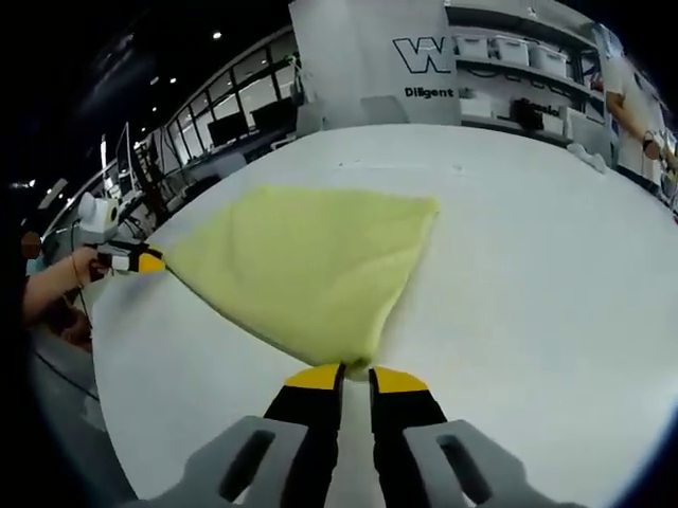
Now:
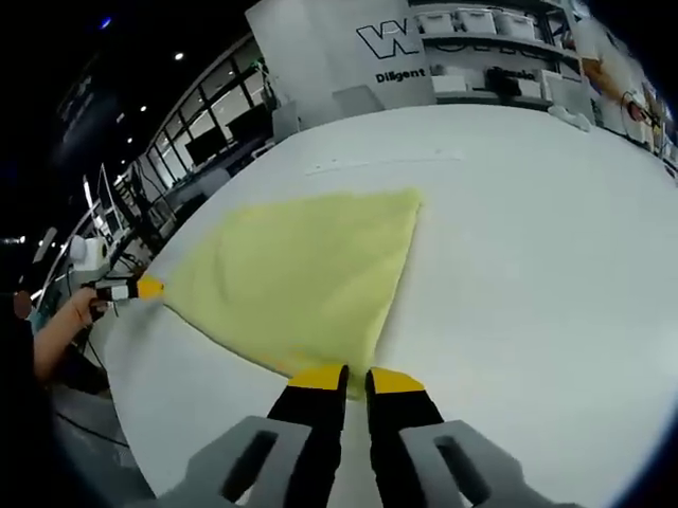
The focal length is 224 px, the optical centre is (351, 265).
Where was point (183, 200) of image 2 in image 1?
[196, 178]
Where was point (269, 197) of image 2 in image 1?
[288, 184]
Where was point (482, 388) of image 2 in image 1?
[480, 380]
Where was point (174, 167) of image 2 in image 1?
[192, 145]
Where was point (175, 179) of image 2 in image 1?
[191, 156]
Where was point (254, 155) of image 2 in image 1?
[274, 146]
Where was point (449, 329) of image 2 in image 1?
[452, 321]
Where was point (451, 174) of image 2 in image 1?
[467, 189]
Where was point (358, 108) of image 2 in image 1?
[383, 118]
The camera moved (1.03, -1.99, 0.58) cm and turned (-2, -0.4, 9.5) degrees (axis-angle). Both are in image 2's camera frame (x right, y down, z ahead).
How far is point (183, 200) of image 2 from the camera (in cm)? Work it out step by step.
In image 1: (196, 178)
Lens distortion: too large to triangulate
Estimated depth ≈ 218.3 cm
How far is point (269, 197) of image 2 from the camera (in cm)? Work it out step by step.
In image 1: (288, 184)
Lens distortion: too large to triangulate
Estimated depth ≈ 38.6 cm
